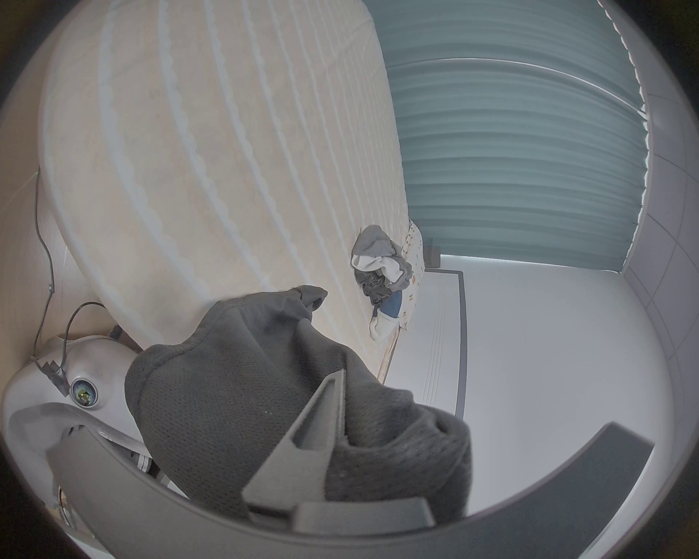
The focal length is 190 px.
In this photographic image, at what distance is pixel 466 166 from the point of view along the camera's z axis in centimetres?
122.2

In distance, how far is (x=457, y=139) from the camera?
43.91 inches

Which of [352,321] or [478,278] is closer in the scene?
[352,321]

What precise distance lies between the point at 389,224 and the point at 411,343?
709 mm

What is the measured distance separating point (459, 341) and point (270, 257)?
3.761 feet

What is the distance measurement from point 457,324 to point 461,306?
17.5cm

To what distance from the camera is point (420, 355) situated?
100.2 centimetres

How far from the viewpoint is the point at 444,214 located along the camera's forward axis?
1564mm

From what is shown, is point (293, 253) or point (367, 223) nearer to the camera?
point (293, 253)

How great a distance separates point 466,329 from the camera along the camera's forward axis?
1056 millimetres

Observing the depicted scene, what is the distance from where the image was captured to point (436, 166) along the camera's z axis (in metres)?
1.32

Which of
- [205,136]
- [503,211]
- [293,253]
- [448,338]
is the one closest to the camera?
[205,136]

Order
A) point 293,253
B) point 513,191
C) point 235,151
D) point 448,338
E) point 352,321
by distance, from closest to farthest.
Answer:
point 235,151
point 293,253
point 352,321
point 448,338
point 513,191

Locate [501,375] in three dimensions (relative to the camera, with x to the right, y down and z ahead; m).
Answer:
(0.827, 0.518, 0.780)

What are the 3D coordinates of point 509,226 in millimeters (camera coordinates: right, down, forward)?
(1436, -474, 1343)

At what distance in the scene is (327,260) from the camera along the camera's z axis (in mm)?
413

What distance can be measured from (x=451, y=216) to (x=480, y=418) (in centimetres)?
155.7

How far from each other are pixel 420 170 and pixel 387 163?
0.81 meters

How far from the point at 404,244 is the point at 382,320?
66.6 cm

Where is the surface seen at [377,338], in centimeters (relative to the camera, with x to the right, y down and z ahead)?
(11.4, 23.2, 72.3)

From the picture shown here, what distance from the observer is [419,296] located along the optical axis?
1.37 meters

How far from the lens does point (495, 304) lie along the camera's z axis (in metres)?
1.15

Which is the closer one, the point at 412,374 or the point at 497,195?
the point at 412,374
